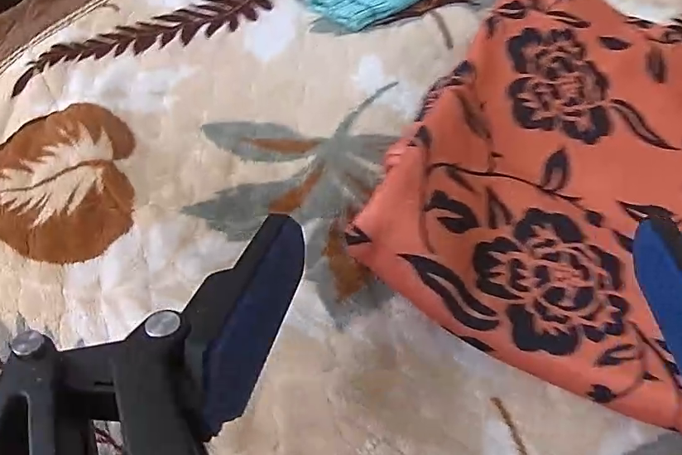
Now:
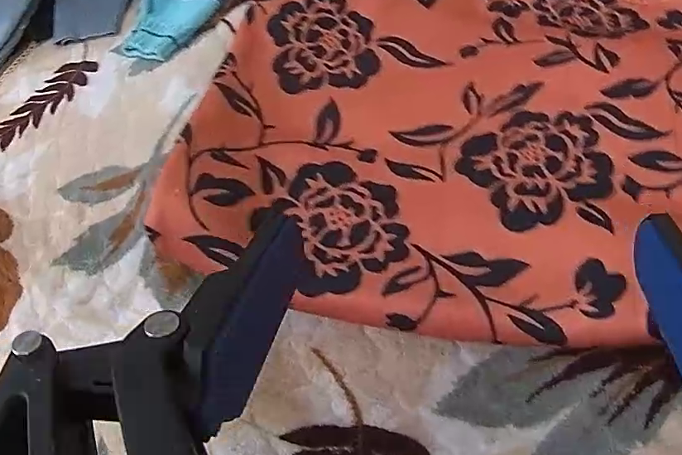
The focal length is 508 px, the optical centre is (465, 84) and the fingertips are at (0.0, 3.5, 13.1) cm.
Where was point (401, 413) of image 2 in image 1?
out of view
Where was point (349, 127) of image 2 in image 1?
[578, 182]
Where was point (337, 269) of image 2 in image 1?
[557, 329]
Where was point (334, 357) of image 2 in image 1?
[514, 410]
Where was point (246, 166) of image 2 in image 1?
[476, 193]
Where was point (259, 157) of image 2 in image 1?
[488, 187]
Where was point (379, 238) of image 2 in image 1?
[602, 308]
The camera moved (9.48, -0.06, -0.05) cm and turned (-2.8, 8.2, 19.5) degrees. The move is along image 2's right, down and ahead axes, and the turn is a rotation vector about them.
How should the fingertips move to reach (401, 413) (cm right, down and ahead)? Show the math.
Match in image 1: out of view, so can't triangulate
Estimated depth ≈ 17.6 cm
Right of the camera ≈ -2.6 cm
Down from the camera ≈ 13.4 cm
From the fingertips = (right, down, depth) - fingertips = (-2.6, 13.4, 17.6) - (0.0, 3.5, 13.1) = (-2.6, 9.9, 4.5) cm
Between the fingers? no
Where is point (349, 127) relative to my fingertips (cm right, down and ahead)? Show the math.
Match in image 1: (578, 182)
Lens distortion: small
Without the rotation = (578, 182) rotated by (2.8, -8.2, -19.5) degrees = (525, 125)
Parallax in x = 525 - 349 = 176 px
Pixels from centre = 525 - 465 = 60 px
Depth = (focal length × move right - pixels from centre × move ahead) / parallax = (508 × 9.48 - 60 × (-0.05)) / 176 = (4815.84 - (-3)) / 176 = 4818.84 / 176 = 27.4 cm
Right of the camera = (x - centre x) × depth / focal length = (349 - 465) × 27.4 / 508 = -6.3 cm
Down from the camera = (y - centre y) × depth / focal length = (127 - 84) × 27.4 / 508 = 2.3 cm
From the fingertips = (right, down, depth) - fingertips = (-6.3, 2.3, 27.4) - (0.0, 3.5, 13.1) = (-6.3, -1.2, 14.3) cm
Between the fingers? no
